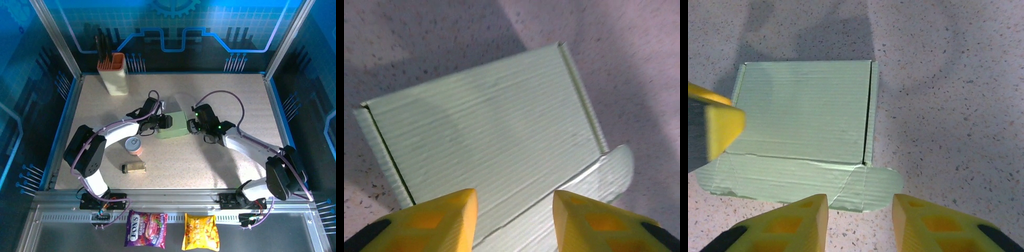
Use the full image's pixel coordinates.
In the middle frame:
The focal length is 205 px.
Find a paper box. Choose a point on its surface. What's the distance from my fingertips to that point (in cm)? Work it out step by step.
Where the fingertips would meet: at (514, 200), depth ≈ 9.3 cm
Paper box: at (480, 131), depth ≈ 13.1 cm
Ahead = object depth − fingertip depth = 13.1 − 9.3 = 3.8 cm
Right of the fingertips ≈ -2.1 cm
Down from the fingertips ≈ -3.1 cm
Straight-line distance = √(ahead² + right² + down²) = √(3.8² + (-2.1)² + (-3.1)²) = 5.3 cm
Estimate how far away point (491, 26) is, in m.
0.190
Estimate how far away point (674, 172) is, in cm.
27.7
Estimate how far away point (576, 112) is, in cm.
16.5
